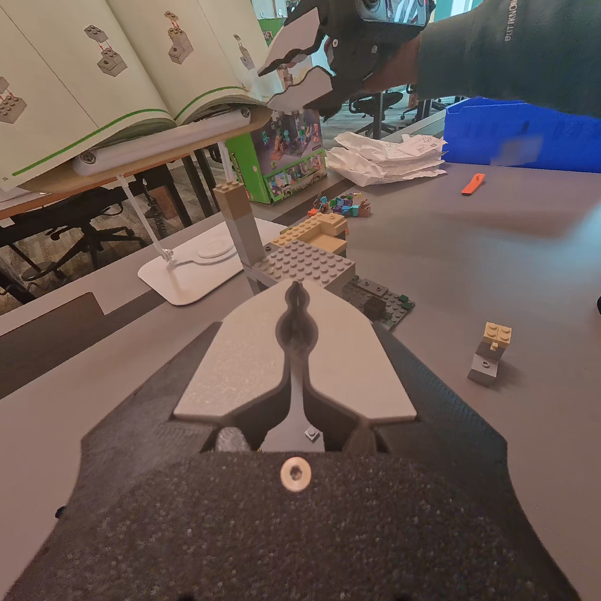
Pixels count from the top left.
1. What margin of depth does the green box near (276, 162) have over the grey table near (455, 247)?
about 16.9 centimeters
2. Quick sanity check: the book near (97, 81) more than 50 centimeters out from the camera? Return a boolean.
false
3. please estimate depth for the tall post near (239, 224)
about 17.8 centimeters
